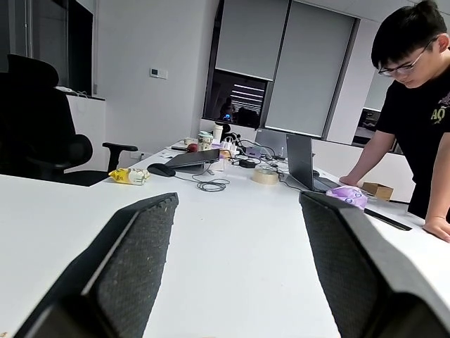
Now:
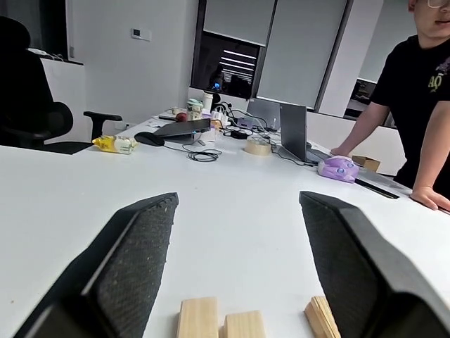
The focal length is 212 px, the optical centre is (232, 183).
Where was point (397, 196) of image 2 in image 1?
[409, 228]
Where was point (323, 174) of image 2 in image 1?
hidden
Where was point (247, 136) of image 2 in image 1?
[255, 164]
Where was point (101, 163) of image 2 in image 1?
[115, 194]
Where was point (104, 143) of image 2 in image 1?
[119, 175]
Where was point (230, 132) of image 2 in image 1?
[239, 161]
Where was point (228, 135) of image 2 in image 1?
[237, 164]
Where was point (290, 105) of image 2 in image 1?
[297, 135]
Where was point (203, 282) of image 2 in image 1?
[205, 319]
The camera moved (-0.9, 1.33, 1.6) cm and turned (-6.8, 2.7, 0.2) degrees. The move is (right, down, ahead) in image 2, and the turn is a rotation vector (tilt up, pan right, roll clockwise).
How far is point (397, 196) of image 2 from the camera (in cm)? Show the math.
In image 1: (409, 228)
Lens distortion: small
Corrected for the turn = (409, 228) rotated by (6.8, -2.7, -0.2) degrees = (390, 201)
Parallax in x = 390 − 397 = -7 px, too small to triangulate
Estimated depth ≈ 71.1 cm
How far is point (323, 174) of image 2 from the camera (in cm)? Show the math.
In image 1: hidden, so can't triangulate
Estimated depth ≈ 78.4 cm
